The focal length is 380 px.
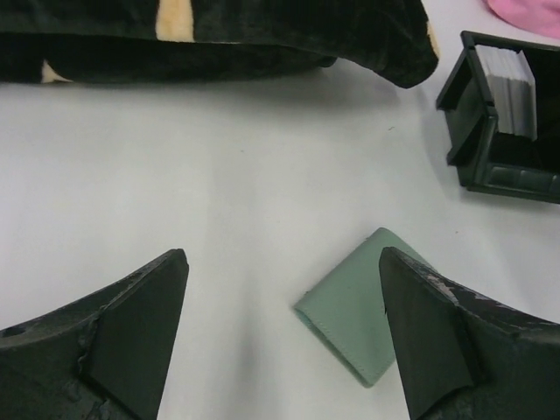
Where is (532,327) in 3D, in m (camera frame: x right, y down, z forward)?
(0.050, 0.023, 0.073)

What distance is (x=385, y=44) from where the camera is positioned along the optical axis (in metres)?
0.321

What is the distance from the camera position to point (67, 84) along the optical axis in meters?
0.399

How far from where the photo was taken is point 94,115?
0.376m

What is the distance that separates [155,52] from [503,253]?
372 mm

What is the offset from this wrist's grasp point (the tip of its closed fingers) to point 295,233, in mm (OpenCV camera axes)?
(11, 1, 172)

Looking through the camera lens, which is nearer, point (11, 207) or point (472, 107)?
point (11, 207)

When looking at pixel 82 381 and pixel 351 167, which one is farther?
pixel 351 167

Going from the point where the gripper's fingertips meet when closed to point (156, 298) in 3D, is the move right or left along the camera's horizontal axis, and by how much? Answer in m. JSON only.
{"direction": "left", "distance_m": 0.039}

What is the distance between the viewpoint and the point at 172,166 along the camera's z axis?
13.71 inches

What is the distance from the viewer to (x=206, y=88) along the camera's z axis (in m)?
0.415

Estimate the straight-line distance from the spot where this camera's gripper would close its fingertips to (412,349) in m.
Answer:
0.058

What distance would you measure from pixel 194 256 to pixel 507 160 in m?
0.340

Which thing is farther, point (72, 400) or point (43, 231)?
point (43, 231)

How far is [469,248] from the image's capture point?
1.085 feet

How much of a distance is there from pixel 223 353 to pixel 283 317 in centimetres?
5.0

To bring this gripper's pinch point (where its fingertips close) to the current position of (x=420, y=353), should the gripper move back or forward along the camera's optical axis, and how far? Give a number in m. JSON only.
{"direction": "back", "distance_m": 0.042}

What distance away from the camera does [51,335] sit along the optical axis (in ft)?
0.234

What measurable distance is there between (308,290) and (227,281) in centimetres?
6.2

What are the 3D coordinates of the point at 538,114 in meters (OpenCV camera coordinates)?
(0.290, -0.108, 0.413)

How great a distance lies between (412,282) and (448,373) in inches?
1.17

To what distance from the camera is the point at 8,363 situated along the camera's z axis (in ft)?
0.181

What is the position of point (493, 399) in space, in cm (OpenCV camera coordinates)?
(4.0, 3.6, 6.9)

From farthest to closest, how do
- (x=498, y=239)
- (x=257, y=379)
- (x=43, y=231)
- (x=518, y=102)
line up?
(x=518, y=102) → (x=498, y=239) → (x=43, y=231) → (x=257, y=379)

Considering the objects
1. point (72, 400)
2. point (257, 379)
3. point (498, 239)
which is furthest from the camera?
point (498, 239)

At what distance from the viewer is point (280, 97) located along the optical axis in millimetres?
419

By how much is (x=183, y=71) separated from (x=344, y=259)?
0.250m
